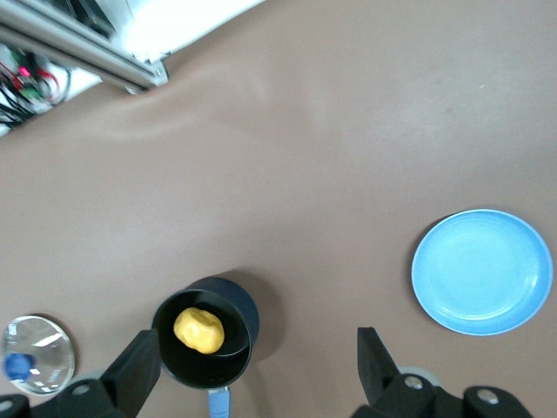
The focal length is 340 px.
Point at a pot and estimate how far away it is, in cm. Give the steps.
Pixel: (193, 369)
Opposite edges: (185, 384), (224, 278)
Apparent size = √((224 - 185)² + (384 - 278)²) = 113 px
True size ≈ 17.4 cm
Distance from the camera = focal length × true size / apparent size = 340 × 17.4 / 113 = 52.4 cm
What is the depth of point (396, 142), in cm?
53.5
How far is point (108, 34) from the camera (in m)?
0.561
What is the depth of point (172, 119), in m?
0.592
